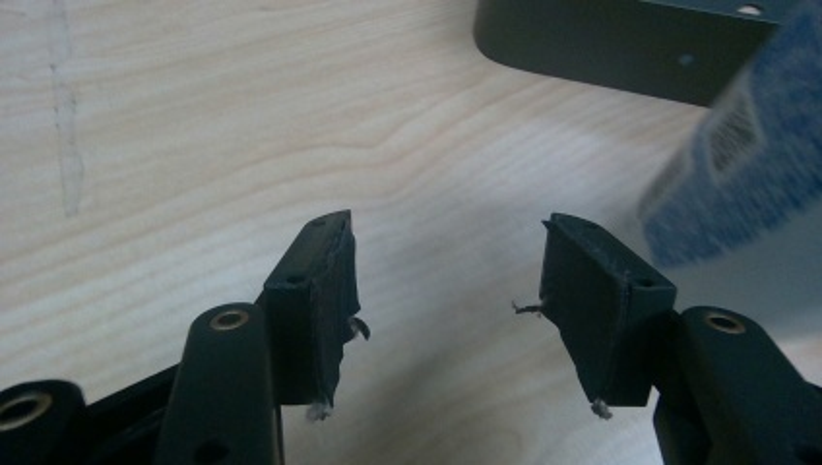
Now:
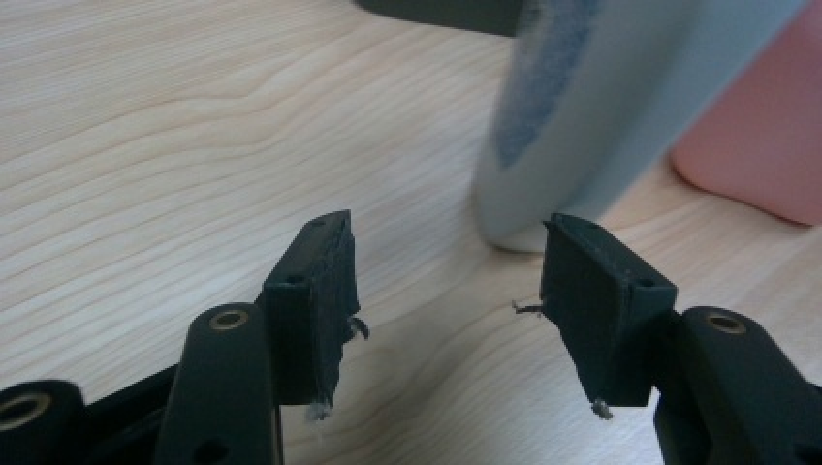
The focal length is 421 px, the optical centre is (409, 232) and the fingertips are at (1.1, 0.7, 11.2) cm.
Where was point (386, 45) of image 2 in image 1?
[514, 99]
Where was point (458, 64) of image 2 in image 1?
[587, 124]
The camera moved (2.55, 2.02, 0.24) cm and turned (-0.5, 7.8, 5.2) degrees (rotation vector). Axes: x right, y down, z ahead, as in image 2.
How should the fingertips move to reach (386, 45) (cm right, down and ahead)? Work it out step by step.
Same point in image 1: (514, 99)
Lens distortion: small
Without the rotation = (514, 99) rotated by (0.5, -7.8, -5.2) degrees = (443, 92)
Disparity in x = 443 - 386 = 57 px
Pixels from centre = 443 - 409 = 34 px
Depth = (focal length * move right - pixels from centre * move ahead) / disparity = (421 * 2.55 - 34 * 0.24) / 57 = (1073.55 - 8.16) / 57 = 1065.39 / 57 = 18.7 cm
Right of the camera = (x - centre x) * depth / focal length = (386 - 409) * 18.7 / 421 = -1.0 cm
Down from the camera = (y - centre y) * depth / focal length = (45 - 232) * 18.7 / 421 = -8.3 cm
Offset = (right, down, depth) - fingertips = (-1.0, -8.3, 18.7) - (1.1, 0.7, 11.2) = (-2.1, -9.0, 7.5) cm
If I closed now, would that point be between the fingertips? no
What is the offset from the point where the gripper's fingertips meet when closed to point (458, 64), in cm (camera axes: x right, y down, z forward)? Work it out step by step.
Same point in image 1: (587, 124)
Lens distortion: small
Without the rotation = (587, 124) rotated by (0.5, -7.8, -5.2) degrees = (513, 112)
Disparity in x = 513 - 458 = 55 px
Pixels from centre = 513 - 409 = 104 px
Depth = (focal length * move right - pixels from centre * move ahead) / disparity = (421 * 2.55 - 104 * 0.24) / 55 = (1073.55 - 24.96) / 55 = 1048.59 / 55 = 19.1 cm
Right of the camera = (x - centre x) * depth / focal length = (458 - 409) * 19.1 / 421 = 2.2 cm
Down from the camera = (y - centre y) * depth / focal length = (64 - 232) * 19.1 / 421 = -7.6 cm
Offset = (right, down, depth) - fingertips = (2.2, -7.6, 19.1) - (1.1, 0.7, 11.2) = (1.1, -8.3, 7.9) cm
If I closed now, would that point be between the fingertips? no
